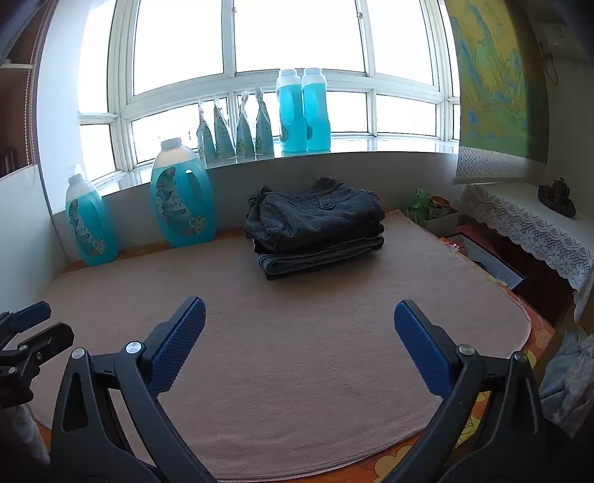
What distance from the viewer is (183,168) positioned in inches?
19.27

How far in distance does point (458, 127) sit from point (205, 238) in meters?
1.97

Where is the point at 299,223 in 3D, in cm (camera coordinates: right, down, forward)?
(0.3, -2.0, 40.5)

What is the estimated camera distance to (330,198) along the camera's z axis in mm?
525

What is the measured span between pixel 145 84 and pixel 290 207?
1.34m

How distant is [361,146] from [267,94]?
0.76 meters

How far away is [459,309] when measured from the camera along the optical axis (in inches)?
11.83

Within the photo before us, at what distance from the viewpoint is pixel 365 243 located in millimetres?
443

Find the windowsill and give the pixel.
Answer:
(371, 143)

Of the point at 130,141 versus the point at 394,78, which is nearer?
the point at 130,141

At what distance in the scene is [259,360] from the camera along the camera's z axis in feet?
0.87

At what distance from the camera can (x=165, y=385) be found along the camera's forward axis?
62mm

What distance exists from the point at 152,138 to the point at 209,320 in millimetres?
1328

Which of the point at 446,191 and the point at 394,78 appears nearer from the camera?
the point at 446,191

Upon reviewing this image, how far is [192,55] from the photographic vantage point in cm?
94.3

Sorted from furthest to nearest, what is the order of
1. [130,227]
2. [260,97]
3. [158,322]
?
[260,97] > [130,227] > [158,322]

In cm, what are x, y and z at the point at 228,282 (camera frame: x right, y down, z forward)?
(-13.2, 8.9, 41.9)

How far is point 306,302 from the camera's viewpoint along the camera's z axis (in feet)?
1.19
